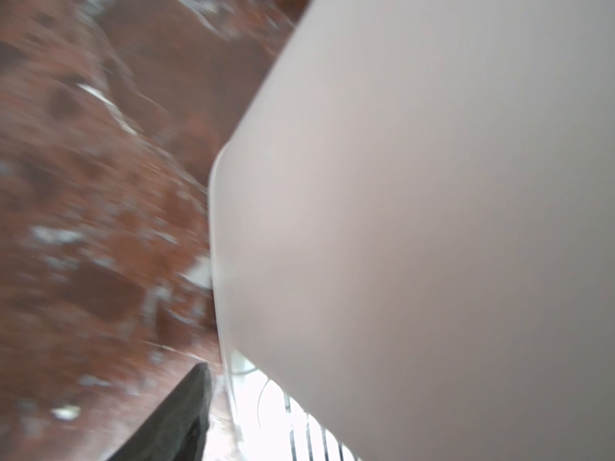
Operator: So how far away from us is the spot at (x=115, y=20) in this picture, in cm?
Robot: 13.1 centimetres
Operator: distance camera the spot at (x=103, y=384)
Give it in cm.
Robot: 11.3 centimetres
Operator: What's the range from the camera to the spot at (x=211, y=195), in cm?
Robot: 14.5 centimetres
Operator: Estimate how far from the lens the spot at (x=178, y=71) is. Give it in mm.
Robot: 144 millimetres
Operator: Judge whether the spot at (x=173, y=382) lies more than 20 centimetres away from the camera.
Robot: no
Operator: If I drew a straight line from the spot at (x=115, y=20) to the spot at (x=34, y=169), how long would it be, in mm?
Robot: 84 millimetres
